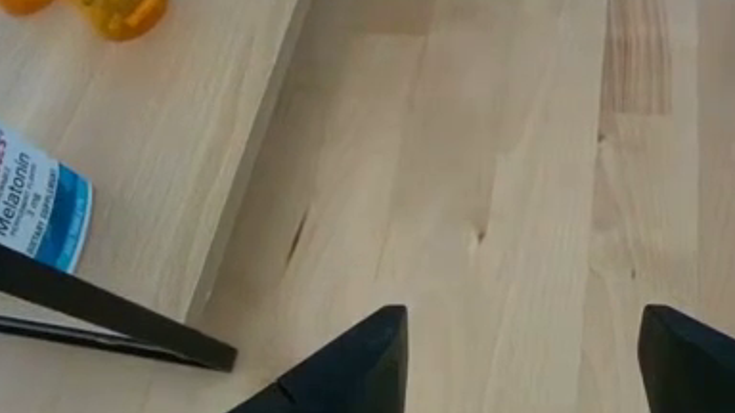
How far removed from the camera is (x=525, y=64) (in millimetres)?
317

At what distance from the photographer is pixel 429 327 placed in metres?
0.27

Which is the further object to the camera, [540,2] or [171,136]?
[540,2]

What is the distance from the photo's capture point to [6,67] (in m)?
0.33

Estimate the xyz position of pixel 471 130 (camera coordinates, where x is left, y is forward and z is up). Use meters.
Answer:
(-0.053, 0.307, 0.038)

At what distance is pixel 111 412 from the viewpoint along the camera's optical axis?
292mm

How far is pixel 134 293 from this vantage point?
10.22 inches

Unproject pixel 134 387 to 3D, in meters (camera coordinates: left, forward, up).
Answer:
(0.103, 0.294, -0.082)

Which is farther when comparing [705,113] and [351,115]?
[351,115]

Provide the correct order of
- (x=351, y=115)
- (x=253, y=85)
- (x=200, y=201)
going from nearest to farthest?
1. (x=200, y=201)
2. (x=253, y=85)
3. (x=351, y=115)

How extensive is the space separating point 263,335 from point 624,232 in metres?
0.17

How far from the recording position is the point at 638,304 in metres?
0.25

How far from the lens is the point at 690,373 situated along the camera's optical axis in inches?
3.08

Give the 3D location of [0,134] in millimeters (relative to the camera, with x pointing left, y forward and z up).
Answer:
(126, 238, 25)

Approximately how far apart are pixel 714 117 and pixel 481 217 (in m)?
0.12

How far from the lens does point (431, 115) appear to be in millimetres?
317

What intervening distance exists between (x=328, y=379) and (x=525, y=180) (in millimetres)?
228

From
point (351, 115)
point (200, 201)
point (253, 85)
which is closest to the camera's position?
point (200, 201)

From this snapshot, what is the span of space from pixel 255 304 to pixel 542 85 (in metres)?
0.18

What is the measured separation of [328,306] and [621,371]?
0.13 meters

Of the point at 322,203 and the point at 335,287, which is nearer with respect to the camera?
the point at 335,287

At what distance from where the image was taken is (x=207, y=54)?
0.31 m

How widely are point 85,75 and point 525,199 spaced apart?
21.7cm
